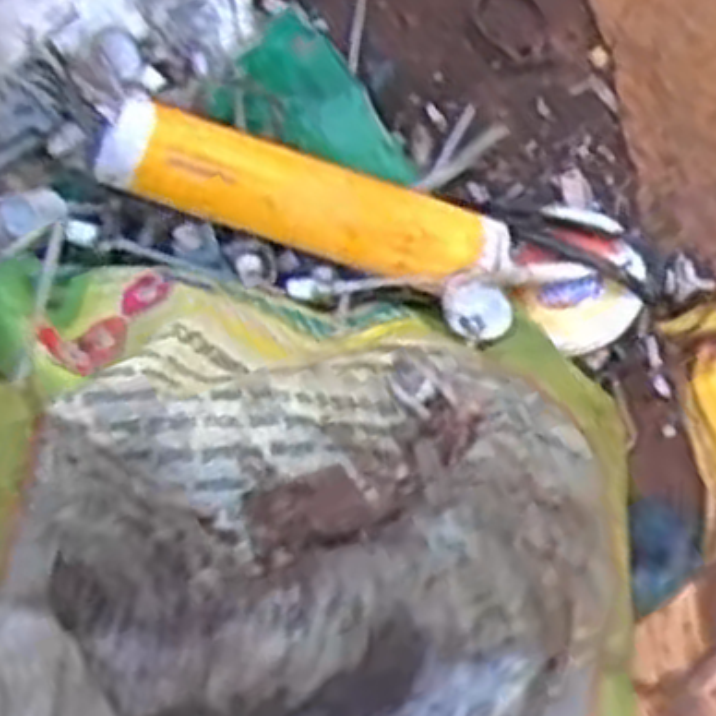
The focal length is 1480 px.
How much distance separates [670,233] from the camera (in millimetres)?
851

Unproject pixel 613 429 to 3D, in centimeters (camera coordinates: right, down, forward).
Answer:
(11.9, 3.2, 70.7)

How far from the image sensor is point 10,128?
804 millimetres

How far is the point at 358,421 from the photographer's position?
62.7cm

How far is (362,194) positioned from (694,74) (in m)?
0.25

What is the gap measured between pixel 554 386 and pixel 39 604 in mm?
336

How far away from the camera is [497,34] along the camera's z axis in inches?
35.54

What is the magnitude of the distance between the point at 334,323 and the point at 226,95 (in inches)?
5.33

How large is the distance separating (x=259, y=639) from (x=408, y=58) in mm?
475

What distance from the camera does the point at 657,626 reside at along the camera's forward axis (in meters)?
0.70

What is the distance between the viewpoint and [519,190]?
87.3cm

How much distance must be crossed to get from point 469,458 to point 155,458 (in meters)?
0.13

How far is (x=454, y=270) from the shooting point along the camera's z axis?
0.78 m

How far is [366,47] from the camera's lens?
0.89 meters

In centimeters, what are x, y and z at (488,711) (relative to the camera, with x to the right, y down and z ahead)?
(4.9, 13.2, 58.0)

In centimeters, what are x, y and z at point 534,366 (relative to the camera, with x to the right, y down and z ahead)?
(8.7, 0.3, 74.2)

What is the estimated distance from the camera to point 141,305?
68.6 cm

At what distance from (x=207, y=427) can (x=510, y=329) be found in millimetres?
235
